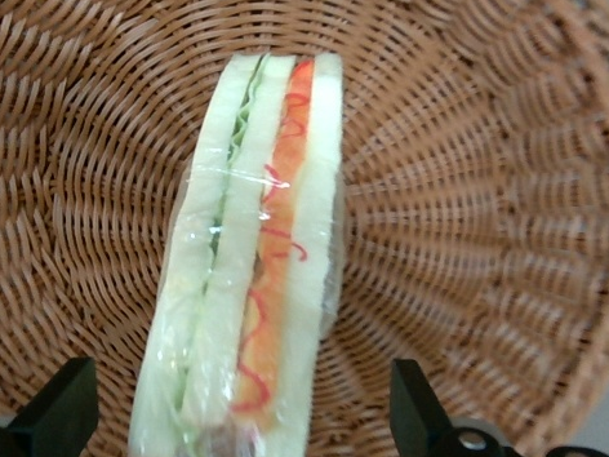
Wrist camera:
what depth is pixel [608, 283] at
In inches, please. About 7.6 in
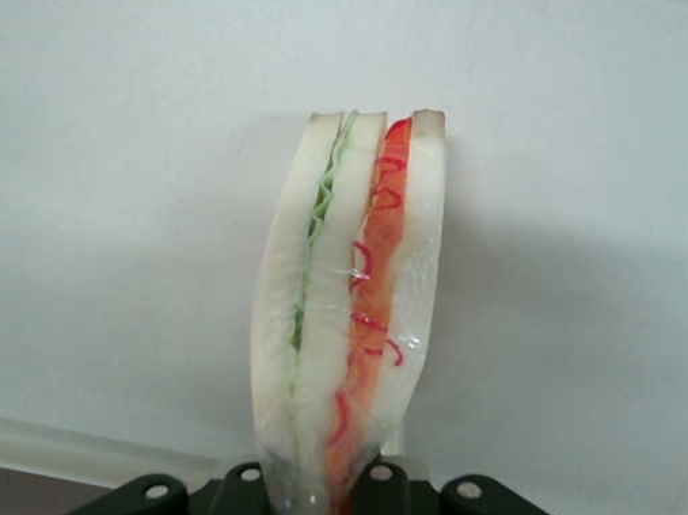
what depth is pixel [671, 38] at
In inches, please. About 7.6 in
